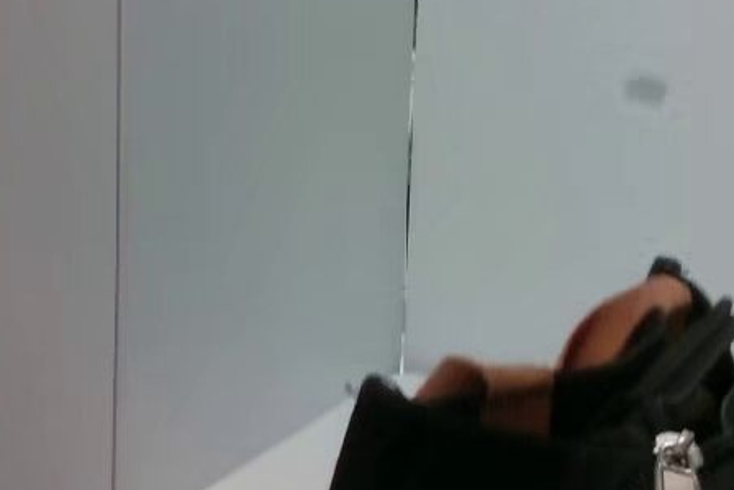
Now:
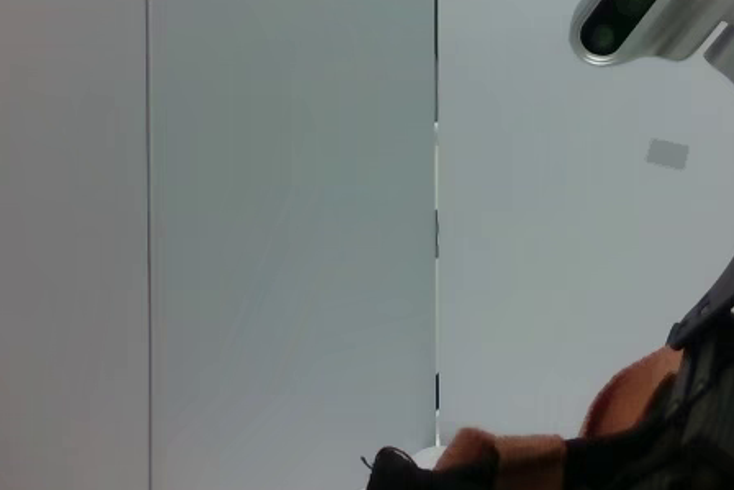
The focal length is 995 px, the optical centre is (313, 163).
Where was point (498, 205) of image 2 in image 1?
[475, 136]
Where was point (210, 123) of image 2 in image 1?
[187, 39]
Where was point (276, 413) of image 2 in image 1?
[244, 336]
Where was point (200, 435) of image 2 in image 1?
[168, 354]
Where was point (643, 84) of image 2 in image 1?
[628, 18]
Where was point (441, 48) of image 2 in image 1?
out of view
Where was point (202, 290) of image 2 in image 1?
[174, 210]
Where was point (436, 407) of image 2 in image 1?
[402, 330]
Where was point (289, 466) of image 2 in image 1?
[255, 388]
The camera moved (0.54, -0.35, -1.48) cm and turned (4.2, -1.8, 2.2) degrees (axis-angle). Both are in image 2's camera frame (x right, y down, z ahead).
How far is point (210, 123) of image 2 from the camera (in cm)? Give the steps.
In image 1: (187, 39)
Lens distortion: small
With the camera's turn undone = (187, 39) rotated by (-4.2, 1.8, -2.2) degrees = (216, 117)
Shift in x = 216 − 210 = 6 px, too small to triangulate
Depth by eye ≈ 63.4 cm
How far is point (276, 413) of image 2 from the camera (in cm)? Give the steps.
In image 1: (244, 336)
Lens distortion: small
With the camera's turn undone = (244, 336) rotated by (-4.2, 1.8, -2.2) degrees = (283, 414)
Shift in x = 283 − 276 = 7 px, too small to triangulate
Depth by eye ≈ 70.1 cm
